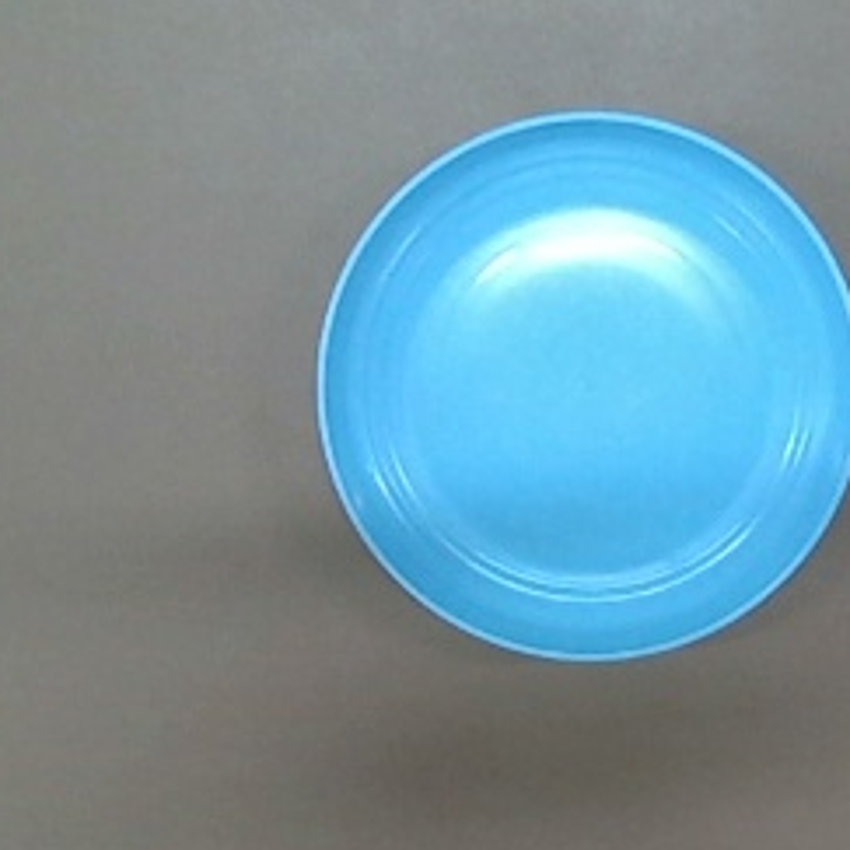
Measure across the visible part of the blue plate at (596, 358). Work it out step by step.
Actual size ≈ 19.5 cm
Edges: (591, 117), (591, 659)
Size in the image = 659 - 117 = 542 px
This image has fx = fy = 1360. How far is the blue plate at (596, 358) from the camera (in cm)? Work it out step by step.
Depth = focal length · actual size / size in the image = 1360 · 19.5 / 542 = 48.9 cm
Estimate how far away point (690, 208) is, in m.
0.487
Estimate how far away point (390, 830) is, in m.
0.559
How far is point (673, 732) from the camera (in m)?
0.549
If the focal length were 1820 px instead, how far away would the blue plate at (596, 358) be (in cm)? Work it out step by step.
Depth = focal length · actual size / size in the image = 1820 · 19.5 / 542 = 65.5 cm
